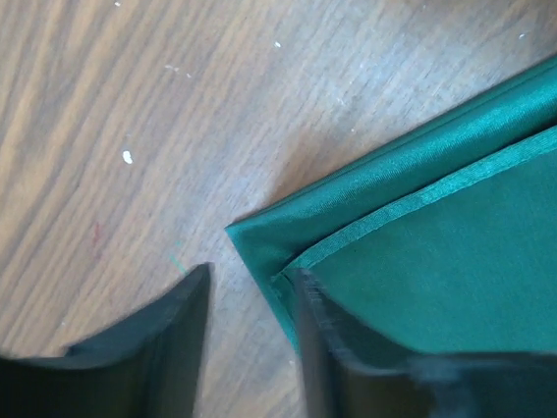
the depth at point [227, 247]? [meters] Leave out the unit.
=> 0.184
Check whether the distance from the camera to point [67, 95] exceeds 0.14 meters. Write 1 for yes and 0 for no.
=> 1
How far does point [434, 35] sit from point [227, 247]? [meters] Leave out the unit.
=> 0.127
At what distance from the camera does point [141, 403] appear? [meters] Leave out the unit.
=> 0.073
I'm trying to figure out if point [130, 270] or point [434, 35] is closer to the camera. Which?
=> point [434, 35]
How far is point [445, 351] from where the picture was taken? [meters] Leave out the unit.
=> 0.173
